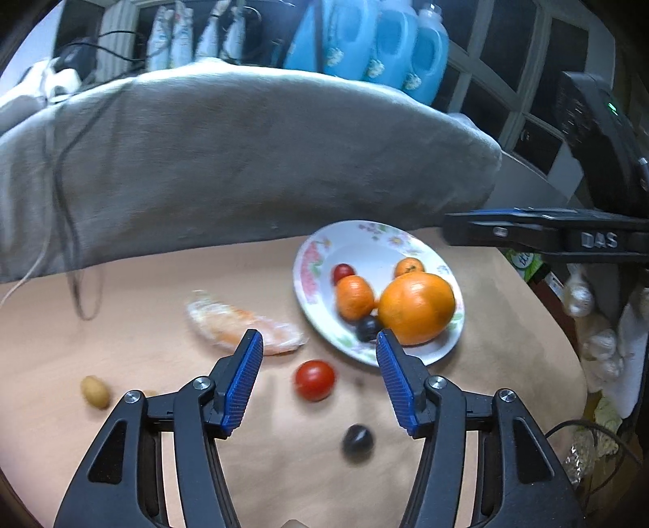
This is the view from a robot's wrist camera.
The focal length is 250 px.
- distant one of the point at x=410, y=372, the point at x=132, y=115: point at x=132, y=115
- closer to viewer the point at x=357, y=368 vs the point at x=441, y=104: point at x=357, y=368
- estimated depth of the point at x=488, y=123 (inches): 46
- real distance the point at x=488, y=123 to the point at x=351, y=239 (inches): 67
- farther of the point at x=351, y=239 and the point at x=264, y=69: point at x=351, y=239
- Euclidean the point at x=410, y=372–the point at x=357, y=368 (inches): 5
